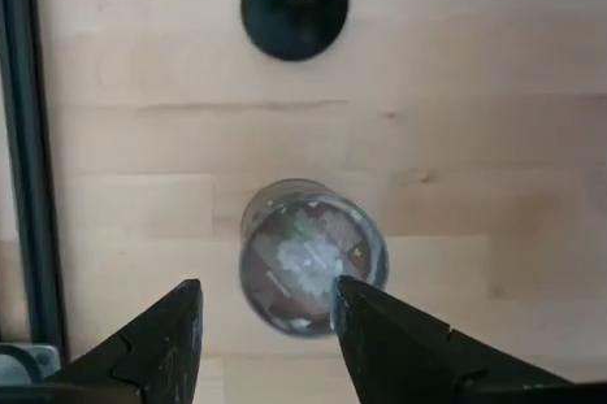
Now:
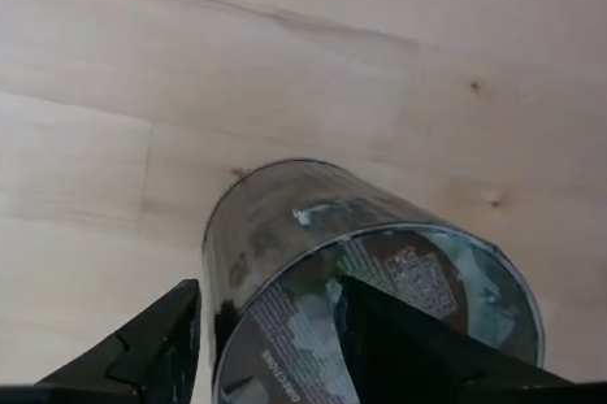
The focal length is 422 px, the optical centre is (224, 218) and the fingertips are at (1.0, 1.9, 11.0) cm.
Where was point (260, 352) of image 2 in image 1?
[266, 272]
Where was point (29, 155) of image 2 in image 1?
[150, 204]
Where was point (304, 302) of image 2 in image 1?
[282, 245]
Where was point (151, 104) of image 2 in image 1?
[209, 165]
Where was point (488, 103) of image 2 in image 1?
[402, 124]
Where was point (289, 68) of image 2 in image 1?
[282, 130]
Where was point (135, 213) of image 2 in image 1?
[210, 225]
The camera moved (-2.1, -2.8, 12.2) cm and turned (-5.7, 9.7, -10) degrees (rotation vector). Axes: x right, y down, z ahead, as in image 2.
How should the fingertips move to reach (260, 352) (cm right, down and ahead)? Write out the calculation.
Match in image 1: (266, 272)
Lens distortion: small
Without the rotation = (266, 272) rotated by (5.7, -9.7, 10) degrees = (188, 230)
Disparity in y = 230 - 352 = -122 px
Pixels from centre = 230 - 218 = 12 px
Depth = (focal length × move down - pixels from centre × move ahead) / disparity = (422 × (-2.8) - 12 × 12.2) / (-122) = (-1181.6 - 146.4) / (-122) = -1328 / (-122) = 10.9 cm
Right of the camera = (x - centre x) × depth / focal length = (260 - 224) × 10.9 / 422 = 0.9 cm
Down from the camera = (y - centre y) × depth / focal length = (352 - 218) × 10.9 / 422 = 3.5 cm
From the fingertips = (right, down, depth) - fingertips = (0.9, 3.5, 10.9) - (1.0, 1.9, 11.0) = (-0.1, 1.6, -0.1) cm
Between the fingers? maybe
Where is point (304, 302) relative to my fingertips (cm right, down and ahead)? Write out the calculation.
Match in image 1: (282, 245)
Lens distortion: small
Without the rotation = (282, 245) rotated by (5.7, -9.7, 10) degrees = (209, 206)
Disparity in y = 206 - 302 = -96 px
Pixels from centre = 206 - 218 = -12 px
Depth = (focal length × move down - pixels from centre × move ahead) / disparity = (422 × (-2.8) - (-12) × 12.2) / (-96) = (-1181.6 - (-146.4)) / (-96) = -1035.2 / (-96) = 10.8 cm
Right of the camera = (x - centre x) × depth / focal length = (304 - 224) × 10.8 / 422 = 2.0 cm
Down from the camera = (y - centre y) × depth / focal length = (302 - 218) × 10.8 / 422 = 2.1 cm
From the fingertips = (right, down, depth) - fingertips = (2.0, 2.1, 10.8) - (1.0, 1.9, 11.0) = (1.0, 0.2, -0.2) cm
Between the fingers? yes
